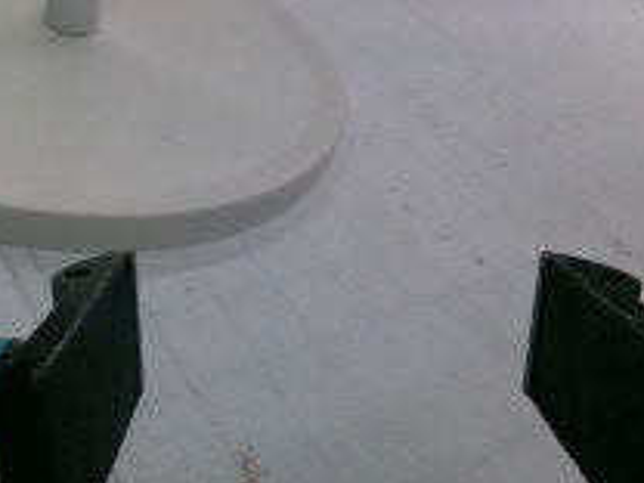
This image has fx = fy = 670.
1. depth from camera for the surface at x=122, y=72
23.0 centimetres
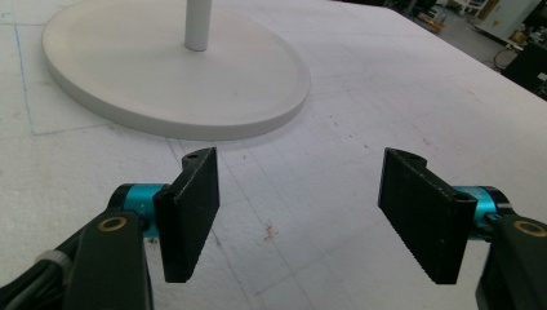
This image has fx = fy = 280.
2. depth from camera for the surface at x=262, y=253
14.0 centimetres
